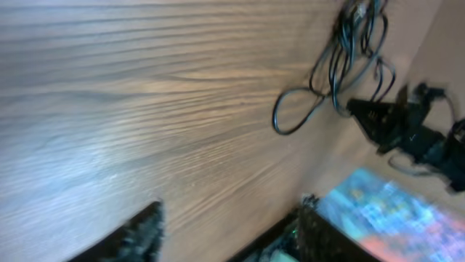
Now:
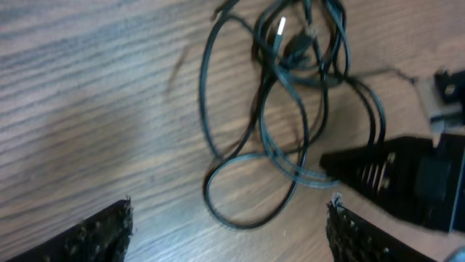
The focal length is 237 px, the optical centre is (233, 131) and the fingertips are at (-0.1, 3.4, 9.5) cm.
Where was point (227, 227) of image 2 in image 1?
[273, 131]
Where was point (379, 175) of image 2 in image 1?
[379, 120]
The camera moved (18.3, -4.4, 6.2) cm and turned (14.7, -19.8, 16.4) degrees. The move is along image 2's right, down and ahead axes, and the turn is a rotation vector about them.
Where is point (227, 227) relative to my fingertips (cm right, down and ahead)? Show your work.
In image 1: (273, 131)
Lens distortion: small
With the camera's turn undone = (273, 131) rotated by (-14.7, 19.8, -16.4) degrees = (376, 171)
Shift in x = 376 - 227 = 149 px
Pixels from centre = 376 - 233 = 143 px
Depth = (focal length * move right - pixels from centre * move ahead) / shift = (237 * 18.3 - 143 * 6.2) / 149 = (4337.1 - 886.6) / 149 = 3450.5 / 149 = 23.2 cm
Right of the camera = (x - centre x) * depth / focal length = (227 - 233) * 23.2 / 237 = -0.6 cm
Down from the camera = (y - centre y) * depth / focal length = (227 - 131) * 23.2 / 237 = 9.4 cm
Offset = (right, down, depth) - fingertips = (-0.6, 9.4, 23.2) - (-0.1, 3.4, 9.5) = (-0.5, 6.0, 13.7) cm
Between the fingers? no
